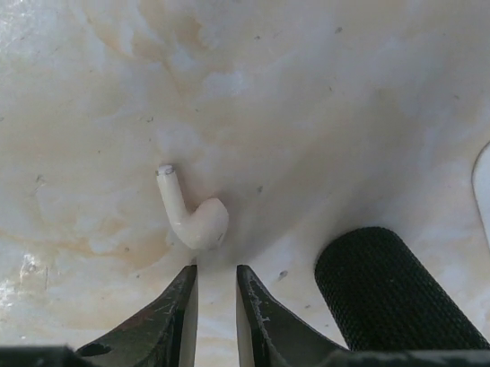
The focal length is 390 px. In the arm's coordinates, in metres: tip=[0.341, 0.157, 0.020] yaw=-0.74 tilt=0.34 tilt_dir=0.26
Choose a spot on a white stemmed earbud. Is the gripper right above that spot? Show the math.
White stemmed earbud: pixel (199, 228)
Where the gripper would land: (215, 264)
Gap right in the picture ≈ -0.007 m
Gap up in the picture ≈ 0.022 m
Picture right, in the arm's axes = (cos(yaw), sin(yaw)) = (cos(-0.74), sin(-0.74)) = (0.738, -0.674)
Picture up, in the arm's axes = (-sin(yaw), cos(yaw)) = (0.674, 0.738)
Move = gap right × picture right + gap up × picture up = -0.007 × (0.738, -0.674) + 0.022 × (0.674, 0.738) = (0.010, 0.021) m
Target = tip + move = (0.341, 0.157) + (0.010, 0.021) = (0.351, 0.178) m
Distance to move = √(0.010² + 0.021²) = 0.023 m
Lined up (within 0.02 m)? 0.023 ≥ 0.02, so no
